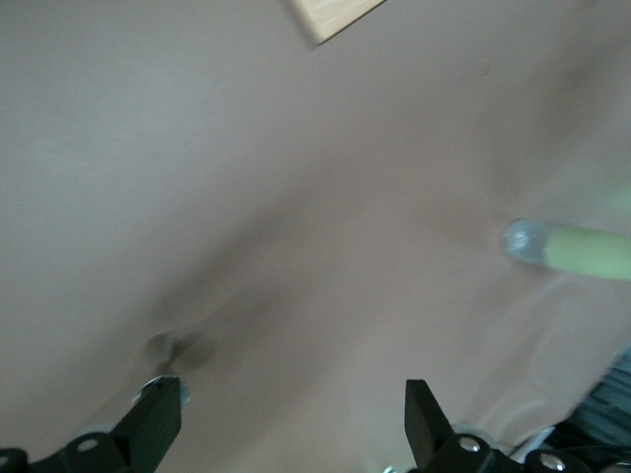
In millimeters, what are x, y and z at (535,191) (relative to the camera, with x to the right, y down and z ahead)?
(382, -86, 668)

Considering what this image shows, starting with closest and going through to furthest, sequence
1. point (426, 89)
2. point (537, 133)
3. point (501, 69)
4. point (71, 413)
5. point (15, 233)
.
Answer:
1. point (15, 233)
2. point (71, 413)
3. point (426, 89)
4. point (501, 69)
5. point (537, 133)

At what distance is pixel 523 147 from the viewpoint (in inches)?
25.20

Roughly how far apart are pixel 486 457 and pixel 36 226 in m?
0.47

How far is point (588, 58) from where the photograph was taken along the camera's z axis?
66.2cm

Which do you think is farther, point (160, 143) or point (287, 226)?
point (287, 226)

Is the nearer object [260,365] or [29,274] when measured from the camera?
[29,274]

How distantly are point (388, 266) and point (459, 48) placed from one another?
34.1 cm

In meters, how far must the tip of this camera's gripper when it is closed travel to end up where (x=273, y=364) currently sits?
0.39

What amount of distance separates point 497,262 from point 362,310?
0.883 ft

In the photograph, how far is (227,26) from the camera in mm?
442

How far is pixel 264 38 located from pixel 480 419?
0.73 metres

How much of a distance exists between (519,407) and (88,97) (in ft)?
2.87

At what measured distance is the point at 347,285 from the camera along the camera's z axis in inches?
22.04

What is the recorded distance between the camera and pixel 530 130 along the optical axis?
64.1 cm

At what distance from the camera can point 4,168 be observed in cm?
38.7

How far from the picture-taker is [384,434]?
0.63 m

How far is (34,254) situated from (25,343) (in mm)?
101

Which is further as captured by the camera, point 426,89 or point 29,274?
point 426,89

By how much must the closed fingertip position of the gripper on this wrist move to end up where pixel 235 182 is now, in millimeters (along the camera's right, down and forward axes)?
(-94, -134, 311)

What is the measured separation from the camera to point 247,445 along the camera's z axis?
1.781 feet

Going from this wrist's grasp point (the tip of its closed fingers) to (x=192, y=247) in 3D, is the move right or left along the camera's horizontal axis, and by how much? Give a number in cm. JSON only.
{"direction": "left", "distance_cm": 14.5}

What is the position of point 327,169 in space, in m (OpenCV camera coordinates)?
(0.012, -0.096, 0.518)

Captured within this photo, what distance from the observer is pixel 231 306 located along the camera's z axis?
50.0cm

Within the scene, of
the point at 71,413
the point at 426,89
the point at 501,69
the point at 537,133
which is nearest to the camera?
the point at 71,413

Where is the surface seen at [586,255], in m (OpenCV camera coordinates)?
(0.381, 0.021, 0.540)

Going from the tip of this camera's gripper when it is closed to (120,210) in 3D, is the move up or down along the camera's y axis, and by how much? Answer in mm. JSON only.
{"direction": "up", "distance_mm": 97}
